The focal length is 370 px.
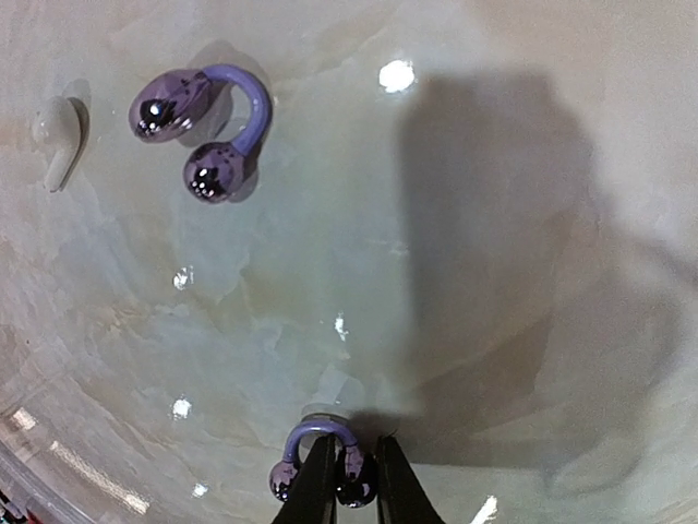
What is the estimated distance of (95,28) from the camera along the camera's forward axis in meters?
0.074

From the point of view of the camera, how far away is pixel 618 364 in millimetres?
70

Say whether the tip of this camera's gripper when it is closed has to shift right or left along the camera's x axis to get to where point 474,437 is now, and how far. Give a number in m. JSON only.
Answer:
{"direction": "right", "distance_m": 0.031}

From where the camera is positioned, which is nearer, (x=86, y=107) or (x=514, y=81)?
(x=514, y=81)

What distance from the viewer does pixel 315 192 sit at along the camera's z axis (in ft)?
0.247

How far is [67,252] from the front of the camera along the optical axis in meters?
0.103

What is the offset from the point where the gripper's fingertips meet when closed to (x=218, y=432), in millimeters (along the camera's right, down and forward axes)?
(-46, 5, 18)

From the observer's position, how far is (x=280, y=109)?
0.071 meters

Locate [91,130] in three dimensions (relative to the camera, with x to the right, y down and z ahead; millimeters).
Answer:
(-75, -37, 85)

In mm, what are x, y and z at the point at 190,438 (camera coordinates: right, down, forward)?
(-59, 65, 117)

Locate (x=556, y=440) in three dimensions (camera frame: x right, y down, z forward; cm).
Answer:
(5.5, 4.8, 8.1)

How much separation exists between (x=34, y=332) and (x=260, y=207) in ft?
0.485

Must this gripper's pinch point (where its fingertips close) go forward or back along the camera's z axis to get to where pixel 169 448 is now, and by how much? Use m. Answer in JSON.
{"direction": "forward", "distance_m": 0.032}

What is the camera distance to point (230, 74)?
6.6cm

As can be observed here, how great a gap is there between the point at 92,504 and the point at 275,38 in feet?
1.110

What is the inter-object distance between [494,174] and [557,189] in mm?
13

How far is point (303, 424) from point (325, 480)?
0.086 ft

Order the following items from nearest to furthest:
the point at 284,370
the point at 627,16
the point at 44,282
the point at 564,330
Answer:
the point at 627,16
the point at 564,330
the point at 284,370
the point at 44,282

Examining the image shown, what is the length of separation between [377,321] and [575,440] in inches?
2.56

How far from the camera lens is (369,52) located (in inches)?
2.49

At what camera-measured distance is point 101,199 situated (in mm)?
91

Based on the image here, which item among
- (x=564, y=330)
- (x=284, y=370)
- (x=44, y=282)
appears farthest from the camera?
(x=44, y=282)

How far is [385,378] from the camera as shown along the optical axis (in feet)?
0.283

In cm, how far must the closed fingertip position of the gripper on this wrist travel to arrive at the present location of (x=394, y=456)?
1.8

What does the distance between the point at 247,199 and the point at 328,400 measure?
0.055 metres

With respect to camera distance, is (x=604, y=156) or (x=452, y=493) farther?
(x=452, y=493)

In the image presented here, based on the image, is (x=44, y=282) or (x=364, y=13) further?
(x=44, y=282)
